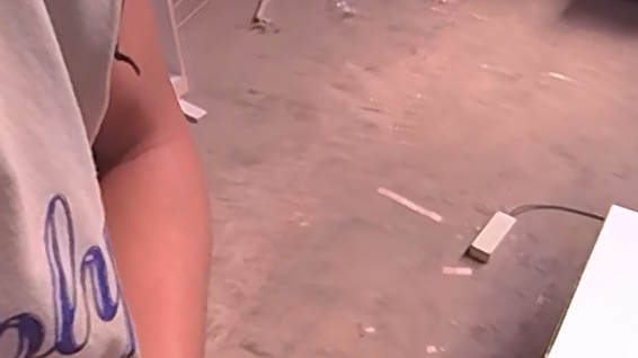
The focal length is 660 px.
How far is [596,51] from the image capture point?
2429 mm

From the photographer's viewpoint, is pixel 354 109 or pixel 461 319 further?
pixel 354 109

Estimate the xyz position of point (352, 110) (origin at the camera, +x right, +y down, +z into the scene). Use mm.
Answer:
(109, -224, 2185)

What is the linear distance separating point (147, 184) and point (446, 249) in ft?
4.748

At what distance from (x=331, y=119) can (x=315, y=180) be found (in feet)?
0.994

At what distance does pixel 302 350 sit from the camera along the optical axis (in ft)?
5.012

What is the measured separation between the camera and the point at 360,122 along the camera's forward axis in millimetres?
2129

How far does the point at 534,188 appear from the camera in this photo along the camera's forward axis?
1923 millimetres

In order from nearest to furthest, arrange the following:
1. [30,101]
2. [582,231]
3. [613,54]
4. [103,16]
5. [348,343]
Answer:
[30,101]
[103,16]
[348,343]
[582,231]
[613,54]

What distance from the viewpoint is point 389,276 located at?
1.679m

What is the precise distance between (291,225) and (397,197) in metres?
0.310

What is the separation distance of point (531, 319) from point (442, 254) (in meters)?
0.286

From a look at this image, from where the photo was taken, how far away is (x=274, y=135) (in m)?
2.107

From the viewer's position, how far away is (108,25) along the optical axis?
0.828ft

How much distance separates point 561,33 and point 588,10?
0.154 m

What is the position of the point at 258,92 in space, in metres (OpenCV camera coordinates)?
(-0.203, -0.290, 2.237)

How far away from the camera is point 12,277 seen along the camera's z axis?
0.683 feet

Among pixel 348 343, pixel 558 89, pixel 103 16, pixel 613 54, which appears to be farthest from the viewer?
pixel 613 54

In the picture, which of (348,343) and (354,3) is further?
(354,3)

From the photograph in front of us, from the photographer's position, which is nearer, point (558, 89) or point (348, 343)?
point (348, 343)

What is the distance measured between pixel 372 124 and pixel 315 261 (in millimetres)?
572

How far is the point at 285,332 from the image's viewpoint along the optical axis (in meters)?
1.569

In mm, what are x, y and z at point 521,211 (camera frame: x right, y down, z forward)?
(555, 88, 1825)
